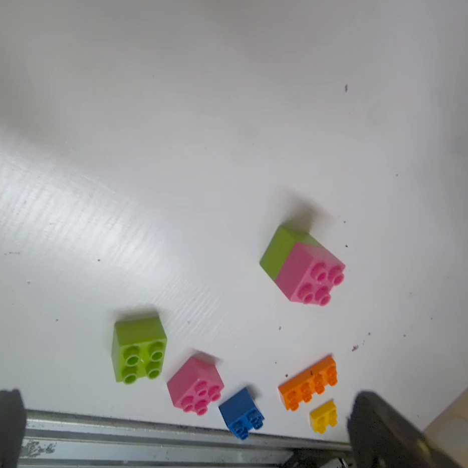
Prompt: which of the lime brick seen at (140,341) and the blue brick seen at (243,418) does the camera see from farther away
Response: the blue brick

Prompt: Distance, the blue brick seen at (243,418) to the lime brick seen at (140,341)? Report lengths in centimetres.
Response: 15.7cm

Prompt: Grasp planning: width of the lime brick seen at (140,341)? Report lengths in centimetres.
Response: 3.4cm

